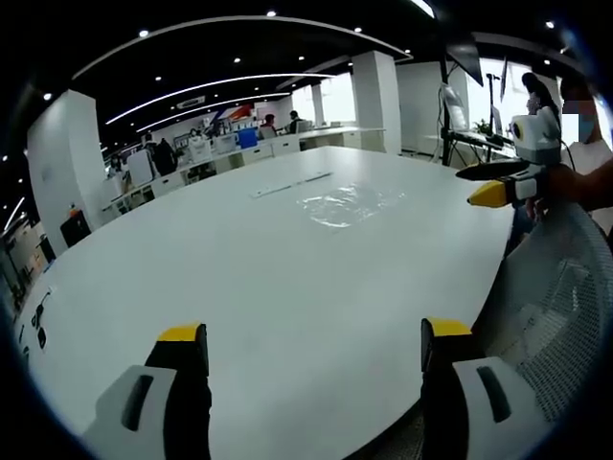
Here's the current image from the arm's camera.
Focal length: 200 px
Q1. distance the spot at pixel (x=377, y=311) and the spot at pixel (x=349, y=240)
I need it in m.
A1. approx. 0.155 meters

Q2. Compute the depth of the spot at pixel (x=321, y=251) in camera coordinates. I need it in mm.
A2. approx. 325 millimeters

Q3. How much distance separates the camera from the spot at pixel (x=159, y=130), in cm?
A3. approx. 460.0 centimeters

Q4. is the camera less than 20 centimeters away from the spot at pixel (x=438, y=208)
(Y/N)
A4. N

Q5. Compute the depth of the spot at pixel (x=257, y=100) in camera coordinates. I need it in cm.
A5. approx. 576.3 centimeters

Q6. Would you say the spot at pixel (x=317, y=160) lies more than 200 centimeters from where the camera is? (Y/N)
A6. N

